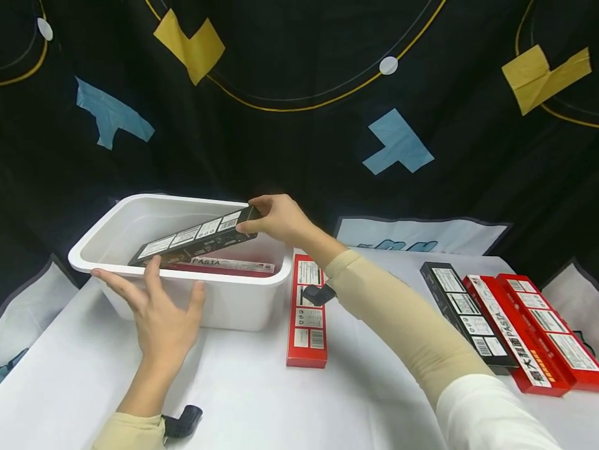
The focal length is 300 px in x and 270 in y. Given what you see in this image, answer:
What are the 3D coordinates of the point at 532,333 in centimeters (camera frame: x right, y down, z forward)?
(44.8, 23.3, 59.6)

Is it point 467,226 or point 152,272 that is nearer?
point 152,272

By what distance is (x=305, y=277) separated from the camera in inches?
25.68

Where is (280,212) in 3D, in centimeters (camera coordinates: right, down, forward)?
(-3.0, -2.1, 46.9)

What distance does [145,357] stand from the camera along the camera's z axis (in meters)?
0.396

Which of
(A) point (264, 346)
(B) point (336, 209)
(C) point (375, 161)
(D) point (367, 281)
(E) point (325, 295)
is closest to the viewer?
(D) point (367, 281)

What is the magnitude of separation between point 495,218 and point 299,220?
539 mm

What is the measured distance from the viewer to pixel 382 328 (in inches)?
14.89

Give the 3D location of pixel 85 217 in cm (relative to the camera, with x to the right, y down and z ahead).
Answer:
(-39.8, -1.6, 55.5)

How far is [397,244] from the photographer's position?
31.79 inches

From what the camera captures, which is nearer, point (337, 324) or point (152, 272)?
point (152, 272)

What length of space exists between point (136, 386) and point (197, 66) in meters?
0.560

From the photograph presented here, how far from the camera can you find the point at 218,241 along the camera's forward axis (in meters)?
0.529

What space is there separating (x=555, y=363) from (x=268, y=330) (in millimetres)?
509

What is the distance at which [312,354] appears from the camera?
510 mm

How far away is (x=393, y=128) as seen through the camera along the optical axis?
21.60 inches

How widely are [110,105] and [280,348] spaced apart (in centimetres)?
57.7

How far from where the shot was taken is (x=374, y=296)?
0.382 meters

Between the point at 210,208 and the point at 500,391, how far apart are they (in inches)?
19.99

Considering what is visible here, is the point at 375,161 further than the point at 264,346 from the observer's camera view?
Yes

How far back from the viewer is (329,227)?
75.0 centimetres

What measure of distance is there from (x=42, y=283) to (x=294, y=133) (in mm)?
528

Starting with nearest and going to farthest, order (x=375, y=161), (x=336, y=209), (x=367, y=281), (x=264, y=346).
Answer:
1. (x=367, y=281)
2. (x=264, y=346)
3. (x=375, y=161)
4. (x=336, y=209)
